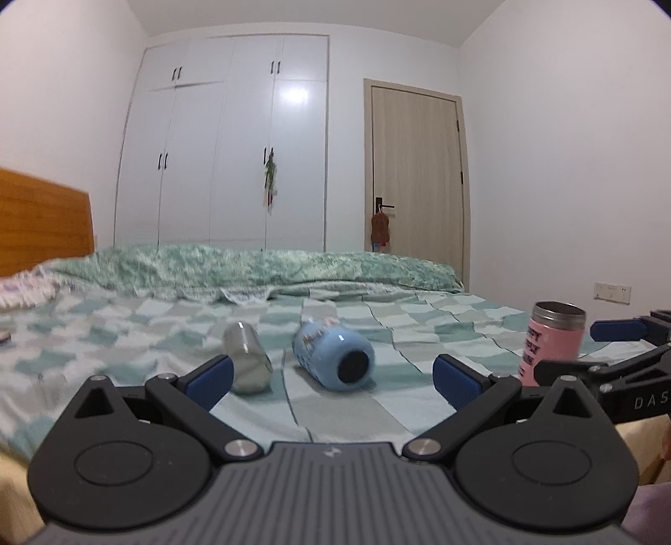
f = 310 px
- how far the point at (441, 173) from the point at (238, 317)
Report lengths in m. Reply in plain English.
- Roughly 2.14 m.
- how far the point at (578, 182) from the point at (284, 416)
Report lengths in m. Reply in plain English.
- Roughly 1.80 m.
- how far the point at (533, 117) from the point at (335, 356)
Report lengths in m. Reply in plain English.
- Roughly 2.06 m.
